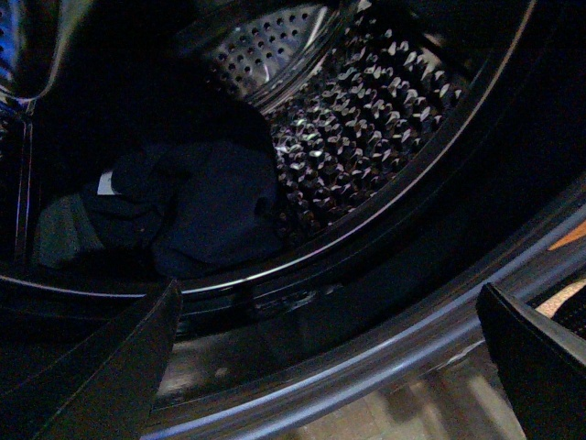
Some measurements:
Input: From the camera, how far is the clothes seen at (x=206, y=211) in inches? Digits only.
Output: 12
Input: How much distance separates the camera from point (x=317, y=213) in inches? Digits only.
Output: 18
Input: how far behind point (x=501, y=331), depth-wise, is point (x=560, y=264) in inches? Digits only.
Output: 4
Input: Depth to point (x=316, y=40), please. [inches] Digits only.
Output: 21
Input: How far is point (x=403, y=187) from where the picture was taken in inches? Digits only.
Output: 10
Input: Please tell me whether point (x=211, y=421) or point (x=124, y=387) is farther from the camera.
Output: point (x=211, y=421)
